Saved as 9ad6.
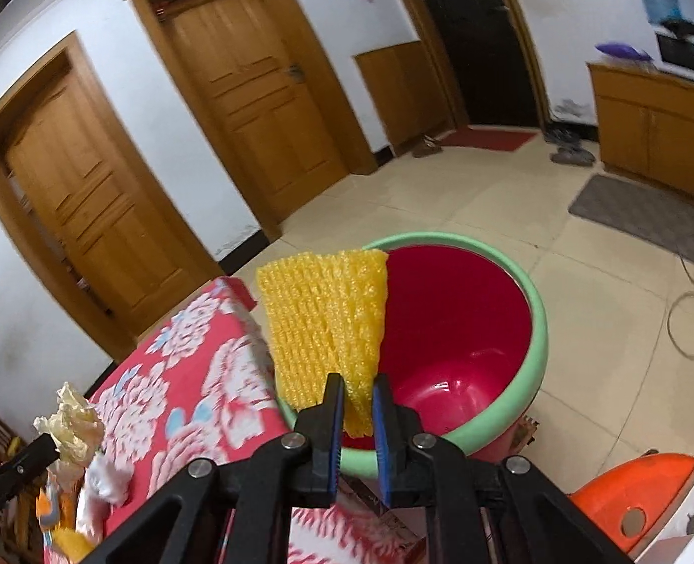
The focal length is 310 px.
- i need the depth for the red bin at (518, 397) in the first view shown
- ~0.15 meters.
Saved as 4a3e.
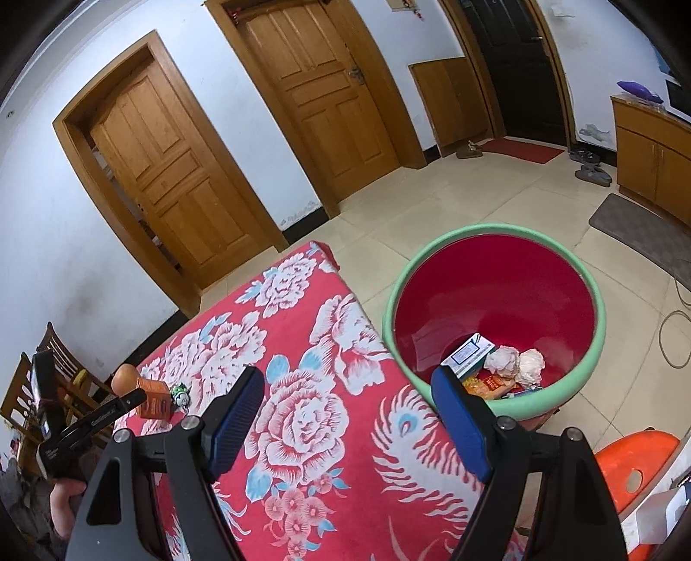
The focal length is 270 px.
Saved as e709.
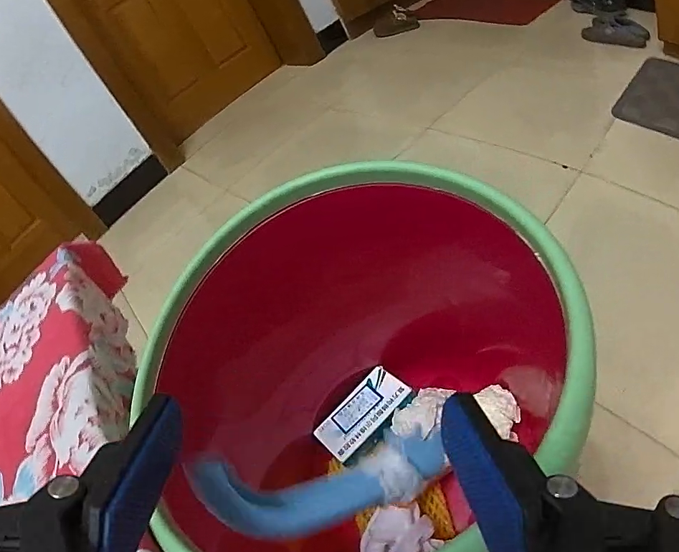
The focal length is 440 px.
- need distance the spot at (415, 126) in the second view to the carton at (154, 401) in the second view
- ~2.31 meters.
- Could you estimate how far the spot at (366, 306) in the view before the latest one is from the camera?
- ~1.12 meters.
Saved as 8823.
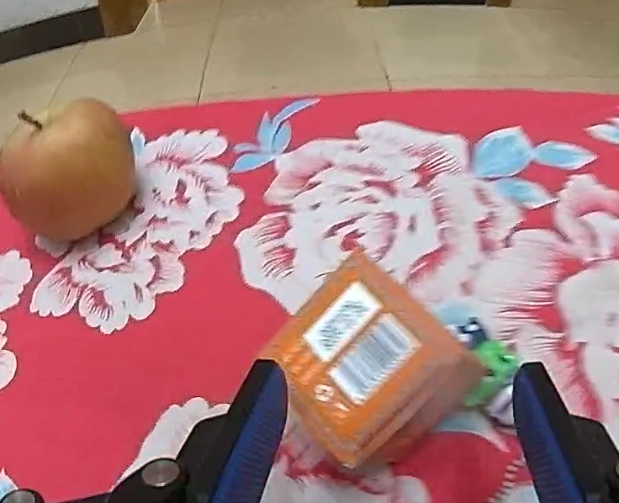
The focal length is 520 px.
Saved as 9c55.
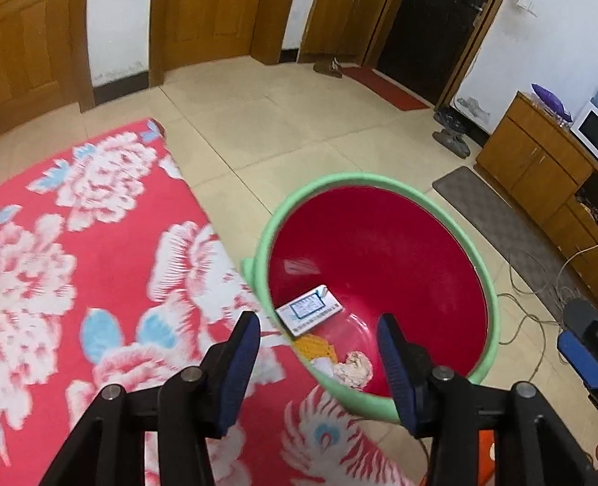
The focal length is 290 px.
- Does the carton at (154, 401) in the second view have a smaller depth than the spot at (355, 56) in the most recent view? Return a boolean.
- True
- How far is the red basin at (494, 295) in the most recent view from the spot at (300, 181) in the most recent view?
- ~0.93 meters.
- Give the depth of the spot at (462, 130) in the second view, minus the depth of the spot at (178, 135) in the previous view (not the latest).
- 1.59 meters.
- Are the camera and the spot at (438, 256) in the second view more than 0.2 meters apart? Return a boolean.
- True
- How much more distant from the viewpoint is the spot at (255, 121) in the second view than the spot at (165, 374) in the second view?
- ~0.97 meters.
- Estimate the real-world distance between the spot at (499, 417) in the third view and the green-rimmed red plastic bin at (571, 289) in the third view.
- ~0.21 meters.
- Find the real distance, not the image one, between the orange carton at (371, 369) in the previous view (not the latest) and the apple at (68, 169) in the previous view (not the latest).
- ~0.16 meters.
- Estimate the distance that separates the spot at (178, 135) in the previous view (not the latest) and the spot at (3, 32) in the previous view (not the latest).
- ~1.78 meters.
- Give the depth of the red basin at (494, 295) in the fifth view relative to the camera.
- ~0.24 meters.
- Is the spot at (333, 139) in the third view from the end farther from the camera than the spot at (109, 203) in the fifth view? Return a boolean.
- True
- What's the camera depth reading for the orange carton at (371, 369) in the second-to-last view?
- ~0.13 meters.
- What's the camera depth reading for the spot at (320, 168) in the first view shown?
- ~2.22 meters.
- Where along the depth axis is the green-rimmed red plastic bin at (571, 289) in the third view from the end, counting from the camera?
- ~0.16 meters.
